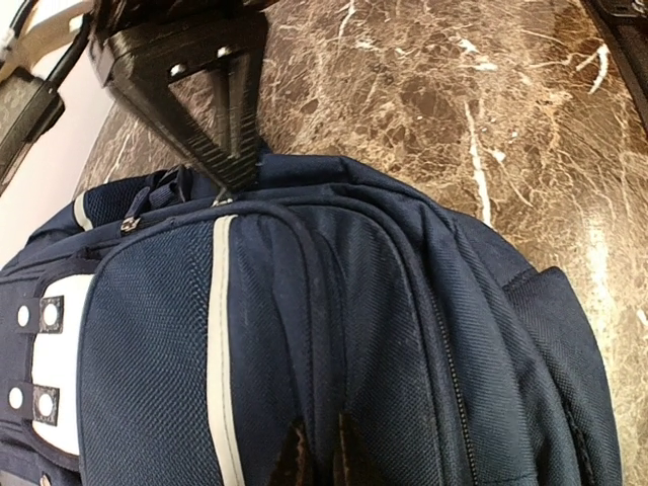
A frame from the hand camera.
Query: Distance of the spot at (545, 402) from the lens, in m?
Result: Its depth is about 0.084 metres.
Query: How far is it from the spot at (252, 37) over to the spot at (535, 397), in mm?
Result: Around 168 millimetres.
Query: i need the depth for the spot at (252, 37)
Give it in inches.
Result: About 4.9 inches.
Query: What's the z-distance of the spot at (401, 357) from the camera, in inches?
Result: Its depth is about 3.7 inches.
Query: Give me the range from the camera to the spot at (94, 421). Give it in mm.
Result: Around 119 millimetres.
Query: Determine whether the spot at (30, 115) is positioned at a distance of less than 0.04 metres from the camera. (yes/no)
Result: no
